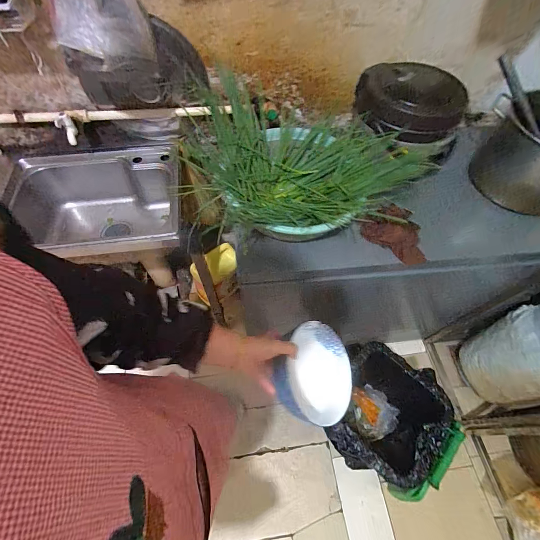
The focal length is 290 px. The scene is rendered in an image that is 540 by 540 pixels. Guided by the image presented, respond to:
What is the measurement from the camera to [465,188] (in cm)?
92.2

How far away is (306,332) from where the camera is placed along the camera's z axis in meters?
0.631

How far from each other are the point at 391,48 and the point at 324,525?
1701 millimetres

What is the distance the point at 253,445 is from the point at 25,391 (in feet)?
4.210

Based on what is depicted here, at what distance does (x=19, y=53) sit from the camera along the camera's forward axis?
68.3 cm

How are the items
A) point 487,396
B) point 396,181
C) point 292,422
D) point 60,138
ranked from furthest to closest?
point 292,422
point 487,396
point 60,138
point 396,181

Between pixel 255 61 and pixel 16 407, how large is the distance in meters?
0.956

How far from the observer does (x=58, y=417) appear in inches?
6.67

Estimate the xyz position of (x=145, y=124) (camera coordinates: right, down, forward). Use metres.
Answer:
(-0.378, -0.441, 0.878)

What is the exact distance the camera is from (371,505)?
1139 millimetres

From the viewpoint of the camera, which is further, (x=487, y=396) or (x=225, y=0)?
(x=487, y=396)

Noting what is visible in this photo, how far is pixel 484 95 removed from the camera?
0.912 meters

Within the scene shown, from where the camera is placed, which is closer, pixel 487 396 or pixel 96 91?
pixel 96 91

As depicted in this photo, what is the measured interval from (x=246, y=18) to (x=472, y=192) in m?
0.821

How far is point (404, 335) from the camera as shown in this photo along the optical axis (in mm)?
1358

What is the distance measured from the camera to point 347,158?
2.481 feet

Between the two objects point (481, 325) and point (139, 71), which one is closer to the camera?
point (139, 71)

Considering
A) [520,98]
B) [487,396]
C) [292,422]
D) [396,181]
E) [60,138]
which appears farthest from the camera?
[292,422]

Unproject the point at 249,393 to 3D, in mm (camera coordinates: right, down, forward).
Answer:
(-96, 576, 1349)

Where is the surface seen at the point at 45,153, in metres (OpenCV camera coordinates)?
(-0.685, -0.355, 0.882)

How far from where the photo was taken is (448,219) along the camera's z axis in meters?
0.972

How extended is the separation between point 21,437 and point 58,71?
0.911 meters

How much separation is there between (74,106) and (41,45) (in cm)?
18.3
